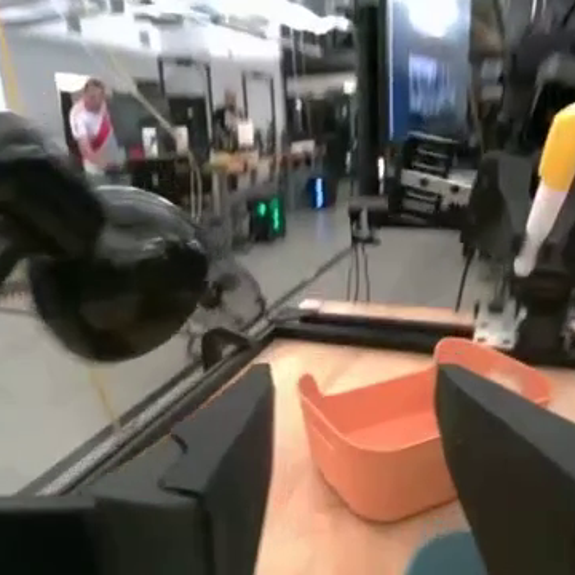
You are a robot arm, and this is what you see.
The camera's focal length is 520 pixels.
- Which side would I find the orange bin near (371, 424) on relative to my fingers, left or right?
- I'm going with right.
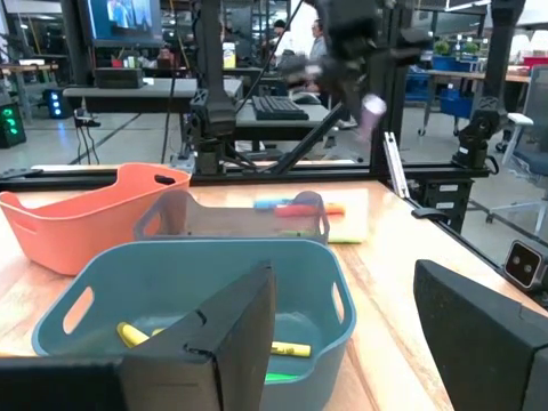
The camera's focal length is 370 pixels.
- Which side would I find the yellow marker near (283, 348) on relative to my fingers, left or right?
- I'm going with left.
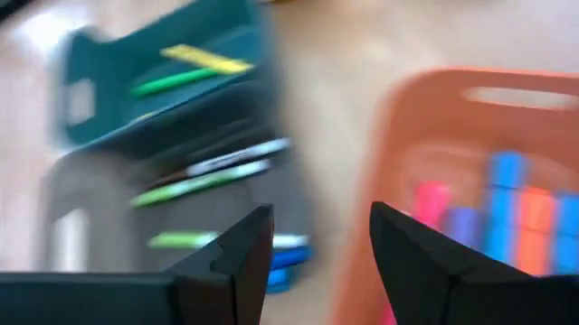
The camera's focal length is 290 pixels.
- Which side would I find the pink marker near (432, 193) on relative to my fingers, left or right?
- I'm going with right.
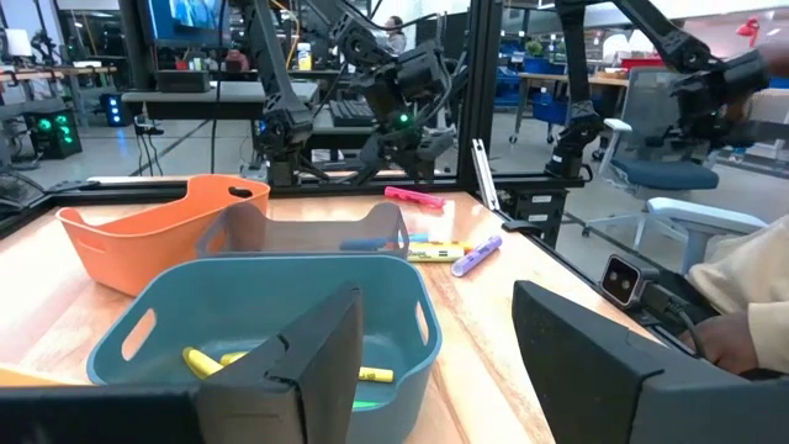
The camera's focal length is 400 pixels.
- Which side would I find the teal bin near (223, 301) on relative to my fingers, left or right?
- I'm going with left.
